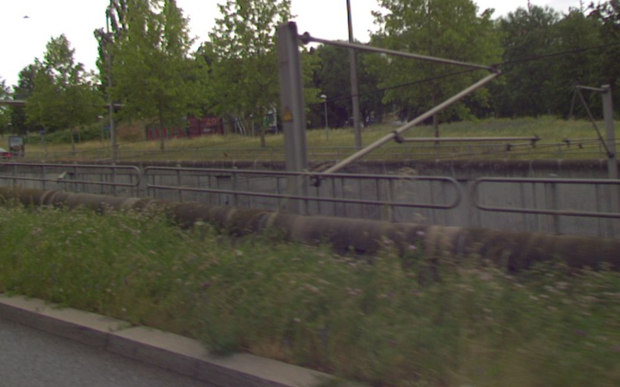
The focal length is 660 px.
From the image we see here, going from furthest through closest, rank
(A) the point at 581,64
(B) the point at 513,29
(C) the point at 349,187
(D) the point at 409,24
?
(B) the point at 513,29 → (A) the point at 581,64 → (D) the point at 409,24 → (C) the point at 349,187

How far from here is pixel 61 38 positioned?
63549 mm

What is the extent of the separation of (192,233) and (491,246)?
13070 millimetres

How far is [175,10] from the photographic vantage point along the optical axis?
55.5 m

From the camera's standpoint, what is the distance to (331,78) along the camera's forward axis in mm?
78582

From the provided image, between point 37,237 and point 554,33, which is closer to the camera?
point 37,237

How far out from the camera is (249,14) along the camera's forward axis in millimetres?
44258

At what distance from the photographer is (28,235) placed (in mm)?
8348

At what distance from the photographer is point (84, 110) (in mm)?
62145

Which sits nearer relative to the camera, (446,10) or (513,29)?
(446,10)

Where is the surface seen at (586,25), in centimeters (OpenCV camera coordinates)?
(2701, -1587, 6153)

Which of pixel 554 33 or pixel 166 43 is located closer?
pixel 166 43

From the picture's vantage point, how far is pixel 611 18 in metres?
53.9

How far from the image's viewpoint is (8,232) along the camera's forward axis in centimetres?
826

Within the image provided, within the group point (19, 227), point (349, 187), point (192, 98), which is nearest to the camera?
point (19, 227)

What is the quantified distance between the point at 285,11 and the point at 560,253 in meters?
32.1

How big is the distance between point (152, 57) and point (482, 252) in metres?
38.4

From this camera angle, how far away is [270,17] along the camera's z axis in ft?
148

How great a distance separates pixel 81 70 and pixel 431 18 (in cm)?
4035

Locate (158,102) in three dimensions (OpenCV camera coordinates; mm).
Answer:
(-12454, -7419, 55300)

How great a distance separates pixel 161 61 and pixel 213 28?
811 cm

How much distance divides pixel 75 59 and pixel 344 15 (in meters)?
36.0

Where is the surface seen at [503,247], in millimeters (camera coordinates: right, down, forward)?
(5597, 1495, 18899)
